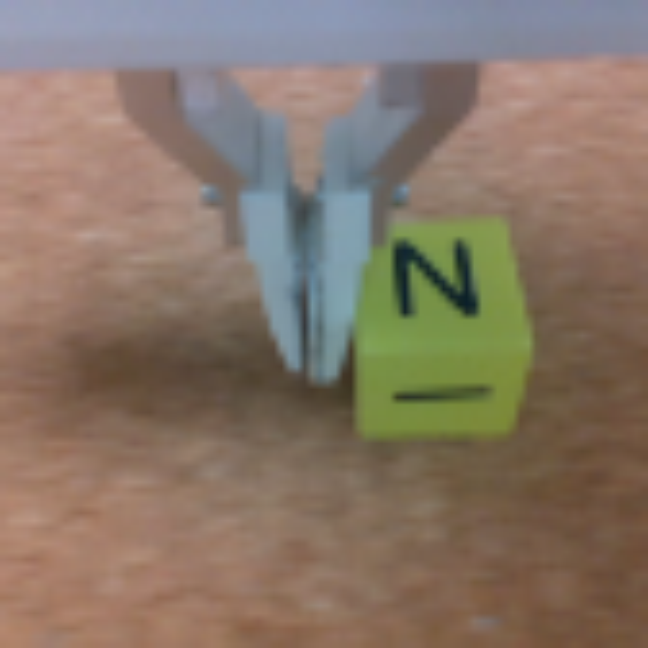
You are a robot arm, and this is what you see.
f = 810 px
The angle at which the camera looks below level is 54 deg.
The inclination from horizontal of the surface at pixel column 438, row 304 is 49 deg.
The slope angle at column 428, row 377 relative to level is 82 deg.
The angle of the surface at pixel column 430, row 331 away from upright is 50 deg.
